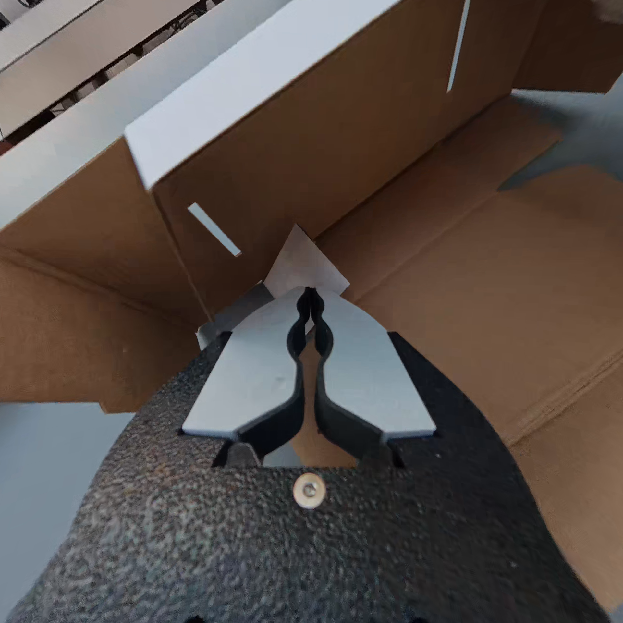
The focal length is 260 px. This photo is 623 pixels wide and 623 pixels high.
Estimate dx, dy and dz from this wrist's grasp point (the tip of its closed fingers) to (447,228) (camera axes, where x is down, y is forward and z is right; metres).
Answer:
(-0.041, 0.018, 0.084)

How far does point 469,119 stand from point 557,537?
237 mm

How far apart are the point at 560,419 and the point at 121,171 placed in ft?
0.71

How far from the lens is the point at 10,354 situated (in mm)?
74

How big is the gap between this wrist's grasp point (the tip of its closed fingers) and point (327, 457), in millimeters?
92

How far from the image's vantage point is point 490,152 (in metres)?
0.17

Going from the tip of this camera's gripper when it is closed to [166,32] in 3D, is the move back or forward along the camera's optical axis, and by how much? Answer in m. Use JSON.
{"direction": "forward", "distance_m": 0.123}

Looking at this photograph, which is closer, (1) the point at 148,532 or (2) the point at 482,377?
(1) the point at 148,532

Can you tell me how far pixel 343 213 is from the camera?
168 mm

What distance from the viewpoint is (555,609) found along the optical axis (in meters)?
0.04

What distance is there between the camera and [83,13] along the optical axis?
0.28 metres

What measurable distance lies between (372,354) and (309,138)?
9.3 centimetres

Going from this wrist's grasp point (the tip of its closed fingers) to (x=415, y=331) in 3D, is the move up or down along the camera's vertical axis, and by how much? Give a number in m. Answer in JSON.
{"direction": "down", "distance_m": 0.023}

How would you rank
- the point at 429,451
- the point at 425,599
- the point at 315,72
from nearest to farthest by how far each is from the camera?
the point at 425,599 → the point at 429,451 → the point at 315,72

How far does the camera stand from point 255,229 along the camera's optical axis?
5.25 inches

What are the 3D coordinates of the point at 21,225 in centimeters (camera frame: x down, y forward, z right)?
(-2.7, 8.2, -9.1)

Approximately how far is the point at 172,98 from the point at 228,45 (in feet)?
0.76

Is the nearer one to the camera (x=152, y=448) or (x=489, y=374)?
(x=152, y=448)

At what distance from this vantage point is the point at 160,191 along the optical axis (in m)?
0.09

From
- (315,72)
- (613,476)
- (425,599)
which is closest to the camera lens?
(425,599)

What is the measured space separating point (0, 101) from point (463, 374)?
48.9 cm

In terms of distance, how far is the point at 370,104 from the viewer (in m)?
0.12

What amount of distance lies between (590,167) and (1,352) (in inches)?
11.05

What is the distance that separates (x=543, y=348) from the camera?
138 mm

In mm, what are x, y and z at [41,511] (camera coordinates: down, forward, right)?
(129, 168, -174)

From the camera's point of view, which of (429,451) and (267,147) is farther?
(267,147)

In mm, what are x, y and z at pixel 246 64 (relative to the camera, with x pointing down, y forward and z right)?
(-72, 77, -19)
